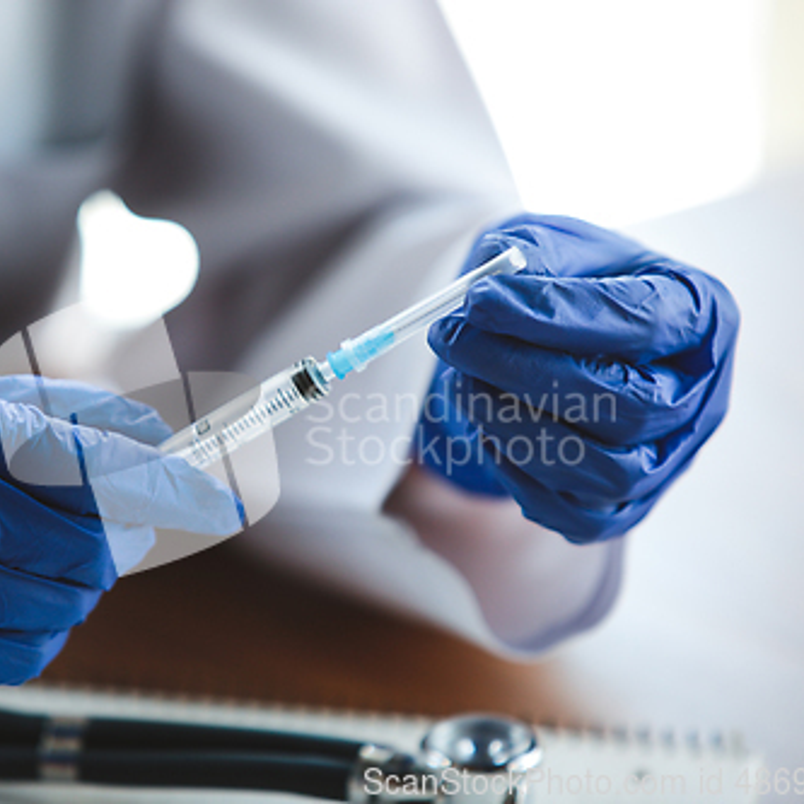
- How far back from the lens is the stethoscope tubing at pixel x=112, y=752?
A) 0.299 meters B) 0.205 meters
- A
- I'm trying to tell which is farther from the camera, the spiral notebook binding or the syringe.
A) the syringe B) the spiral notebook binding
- B
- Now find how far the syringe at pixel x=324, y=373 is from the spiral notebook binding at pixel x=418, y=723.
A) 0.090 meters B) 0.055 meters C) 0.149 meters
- C
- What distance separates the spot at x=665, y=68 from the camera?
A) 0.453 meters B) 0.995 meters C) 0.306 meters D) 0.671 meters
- C
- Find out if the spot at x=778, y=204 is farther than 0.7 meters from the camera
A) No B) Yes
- A
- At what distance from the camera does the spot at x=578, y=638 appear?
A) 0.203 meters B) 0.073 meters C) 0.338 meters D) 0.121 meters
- C
